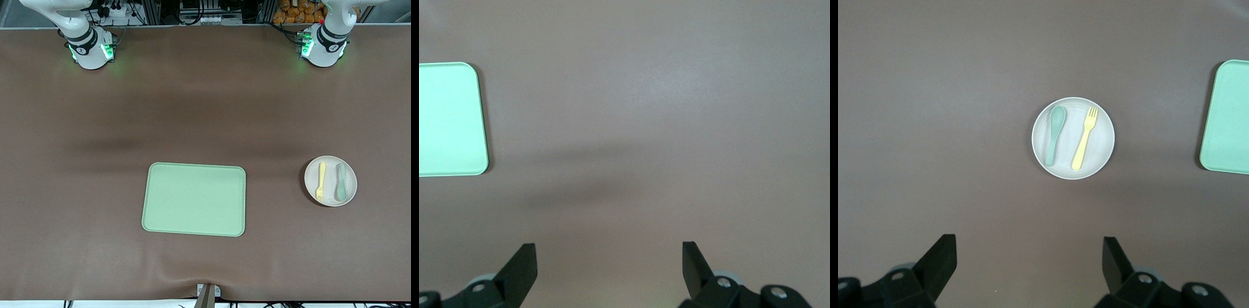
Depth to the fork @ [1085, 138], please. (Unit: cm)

61.6cm

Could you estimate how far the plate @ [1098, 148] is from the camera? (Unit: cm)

62.1cm

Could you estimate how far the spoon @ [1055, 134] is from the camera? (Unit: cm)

61.2cm

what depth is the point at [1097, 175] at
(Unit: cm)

63.4cm

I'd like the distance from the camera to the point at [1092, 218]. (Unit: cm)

64.8cm

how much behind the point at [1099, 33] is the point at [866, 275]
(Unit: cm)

9.6cm

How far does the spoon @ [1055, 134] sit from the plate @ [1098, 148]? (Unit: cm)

11.2cm

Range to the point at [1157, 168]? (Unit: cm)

62.7cm

